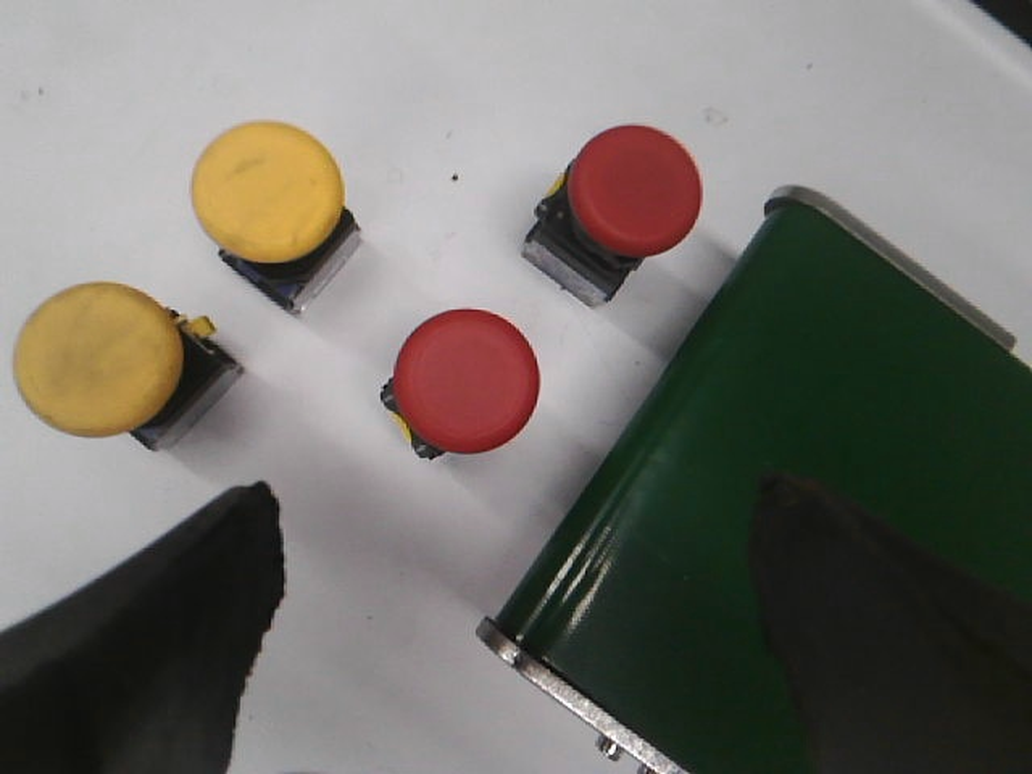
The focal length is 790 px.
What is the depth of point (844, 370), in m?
0.23
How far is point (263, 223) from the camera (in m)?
0.20
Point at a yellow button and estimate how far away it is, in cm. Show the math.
Location: (266, 189)
Opposite edges: (192, 191), (344, 191)
Size in pixels = 344 − 192 = 152 px
Real size ≈ 3.7 cm
Distance = focal length × real size / size in pixels = 790 × 3.7 / 152 = 19.2 cm
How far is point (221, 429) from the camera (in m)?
0.27
